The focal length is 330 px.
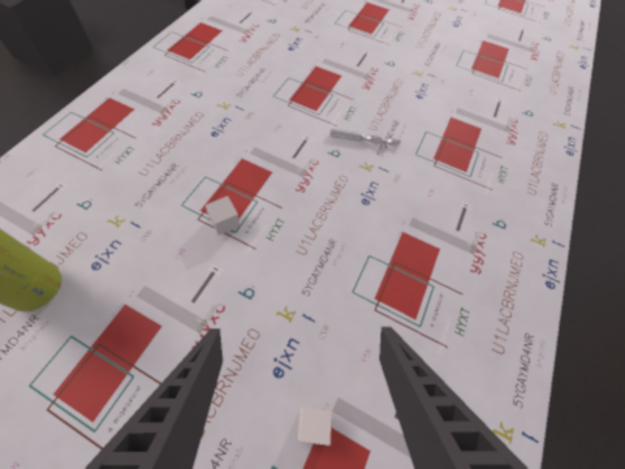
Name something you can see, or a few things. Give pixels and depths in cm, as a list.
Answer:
- block [314, 426]: 27.5 cm
- cube [223, 215]: 35.7 cm

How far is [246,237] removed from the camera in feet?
1.240

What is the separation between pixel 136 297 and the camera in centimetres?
33.1

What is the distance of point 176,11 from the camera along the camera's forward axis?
2031mm

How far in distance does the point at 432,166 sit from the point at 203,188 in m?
0.304

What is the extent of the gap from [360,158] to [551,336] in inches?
11.53

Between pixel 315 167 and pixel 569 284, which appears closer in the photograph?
pixel 315 167

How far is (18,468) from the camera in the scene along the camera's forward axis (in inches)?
10.06

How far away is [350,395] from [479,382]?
12.7 cm

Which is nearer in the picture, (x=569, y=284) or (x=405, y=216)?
(x=405, y=216)

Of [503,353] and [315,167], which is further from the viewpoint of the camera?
[315,167]

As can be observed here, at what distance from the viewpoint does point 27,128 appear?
1.481 meters

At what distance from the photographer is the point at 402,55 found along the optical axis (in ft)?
1.879

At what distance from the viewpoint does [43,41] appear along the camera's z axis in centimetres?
153.4

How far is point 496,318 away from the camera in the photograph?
14.40 inches

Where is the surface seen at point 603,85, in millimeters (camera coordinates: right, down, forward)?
(1688, -871, 2062)

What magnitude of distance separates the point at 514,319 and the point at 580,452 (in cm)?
114.0

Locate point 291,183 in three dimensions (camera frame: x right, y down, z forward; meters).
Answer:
(-0.029, -0.066, 0.422)
